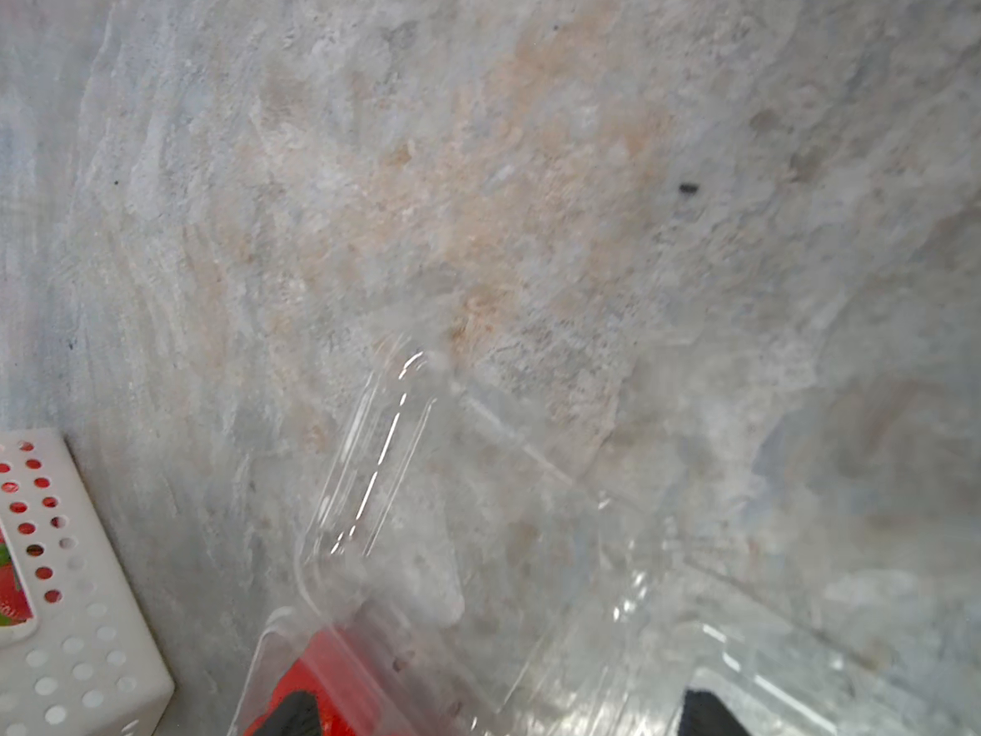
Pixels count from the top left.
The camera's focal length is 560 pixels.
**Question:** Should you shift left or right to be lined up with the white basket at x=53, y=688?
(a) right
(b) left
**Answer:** b

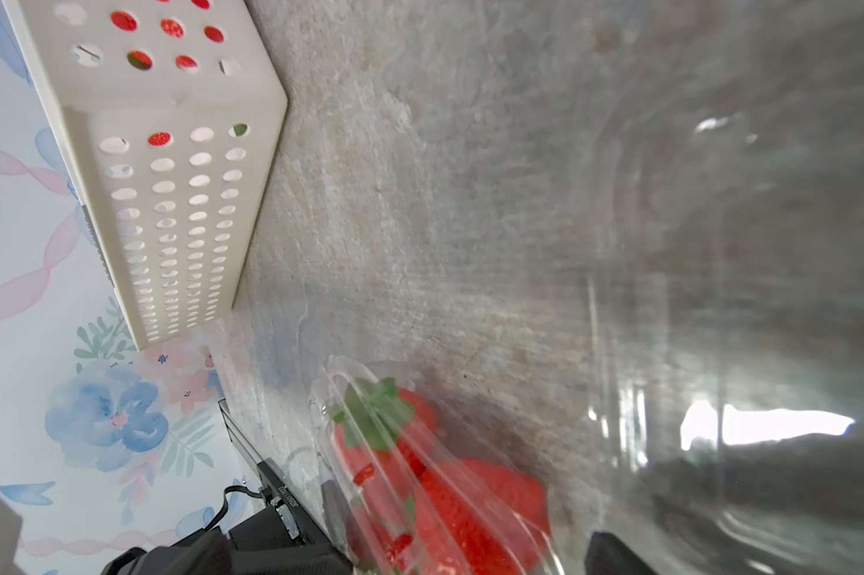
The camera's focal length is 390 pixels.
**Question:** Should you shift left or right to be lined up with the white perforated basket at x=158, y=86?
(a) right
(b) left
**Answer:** b

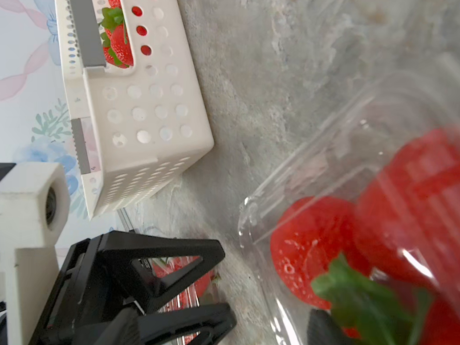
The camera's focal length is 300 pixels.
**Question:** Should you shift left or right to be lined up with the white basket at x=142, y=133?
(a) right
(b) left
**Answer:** b

